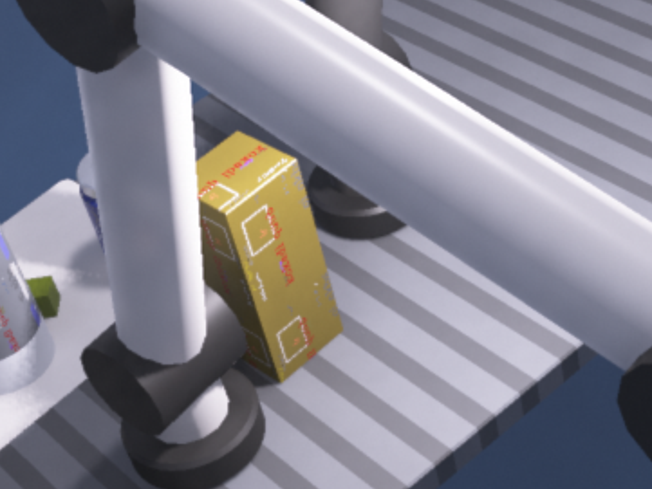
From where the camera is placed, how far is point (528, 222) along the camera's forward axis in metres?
0.717

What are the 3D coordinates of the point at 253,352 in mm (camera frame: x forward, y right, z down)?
(1270, -62, 93)

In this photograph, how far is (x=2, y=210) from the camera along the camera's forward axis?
9.336 feet

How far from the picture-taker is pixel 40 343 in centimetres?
132.8

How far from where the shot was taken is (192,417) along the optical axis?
1.175 m

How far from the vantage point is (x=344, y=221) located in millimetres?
1374

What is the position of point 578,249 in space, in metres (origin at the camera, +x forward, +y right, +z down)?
(0.707, 0.120, 0.003)

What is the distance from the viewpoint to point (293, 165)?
3.859 feet

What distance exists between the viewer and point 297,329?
49.42 inches

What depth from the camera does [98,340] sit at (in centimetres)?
114.1
